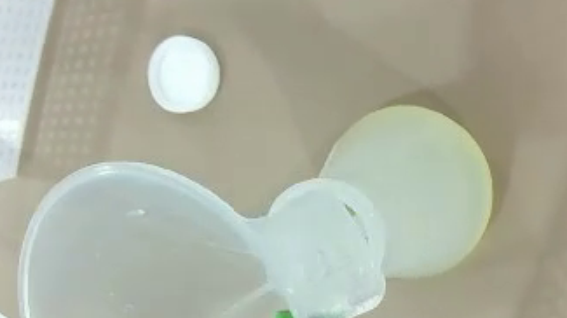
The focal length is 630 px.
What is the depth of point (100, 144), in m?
0.48
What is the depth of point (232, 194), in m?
0.44
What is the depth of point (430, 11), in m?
0.37
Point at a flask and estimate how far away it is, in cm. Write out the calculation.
Pixel: (410, 193)
Endpoints: (368, 114), (465, 259)
Span in the image = √((465 − 368)² + (259 − 114)²) = 174 px
Real span ≈ 10.7 cm
Depth = focal length × real span ÷ span in the image = 630 × 10.7 ÷ 174 = 38.7 cm
